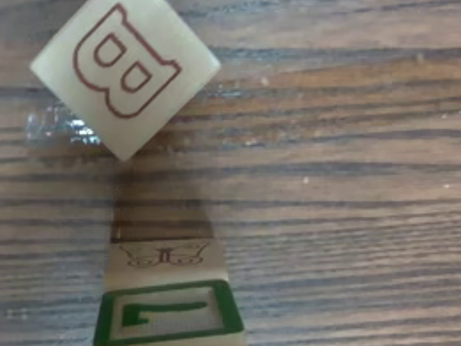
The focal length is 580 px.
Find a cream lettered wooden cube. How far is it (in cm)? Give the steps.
Position in the image: (124, 62)
Edges: (76, 112), (176, 12)
Span in the image = √((176 - 76)² + (112 - 12)²) = 141 px
Physical span ≈ 2.9 cm
Depth = focal length × physical span / span in the image = 580 × 2.9 / 141 = 11.9 cm
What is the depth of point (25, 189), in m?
0.159
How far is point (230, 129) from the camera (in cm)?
15.7
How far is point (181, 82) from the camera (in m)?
0.123
